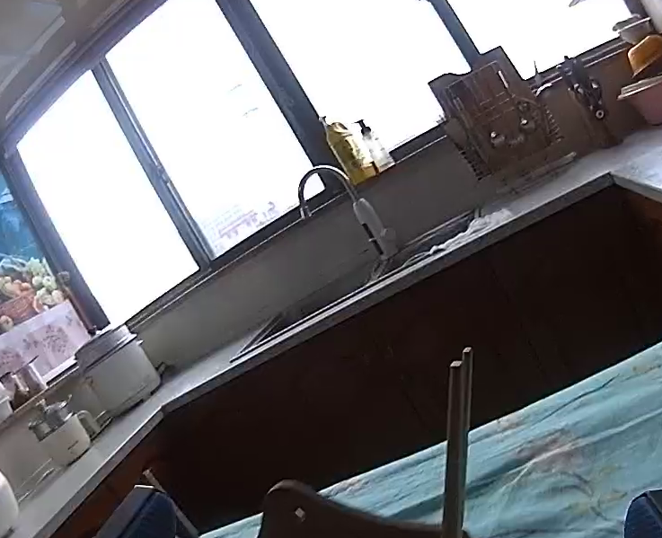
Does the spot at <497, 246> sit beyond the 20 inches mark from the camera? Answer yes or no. Yes
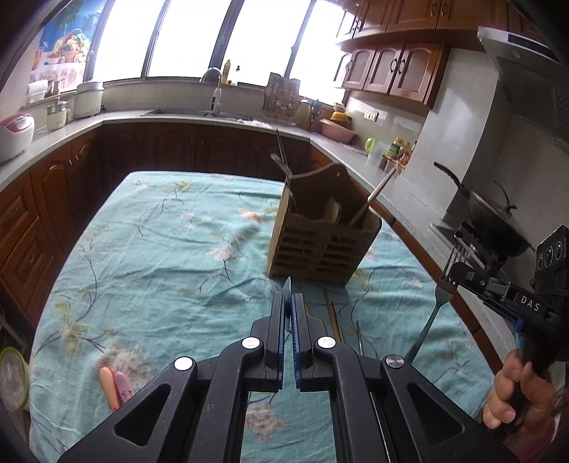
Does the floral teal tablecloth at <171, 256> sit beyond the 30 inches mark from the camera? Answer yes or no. No
